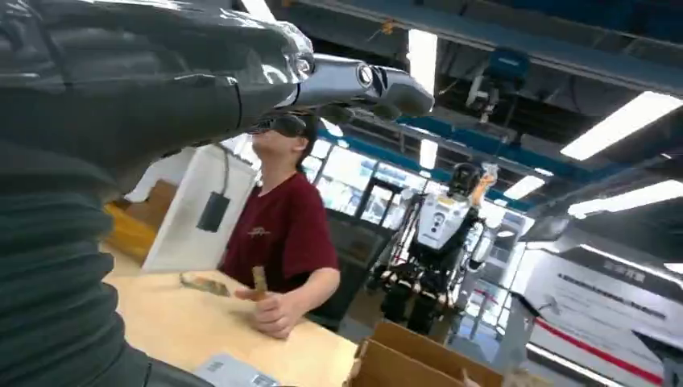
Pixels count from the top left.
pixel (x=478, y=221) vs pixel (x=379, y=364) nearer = Pixel (x=379, y=364).
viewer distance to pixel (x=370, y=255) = 1090 mm.
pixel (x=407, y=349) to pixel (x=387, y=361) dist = 36 mm.
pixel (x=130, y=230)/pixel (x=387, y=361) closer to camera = Pixel (x=387, y=361).
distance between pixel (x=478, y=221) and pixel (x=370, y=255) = 970 mm.
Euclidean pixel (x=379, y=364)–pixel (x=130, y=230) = 535 mm.
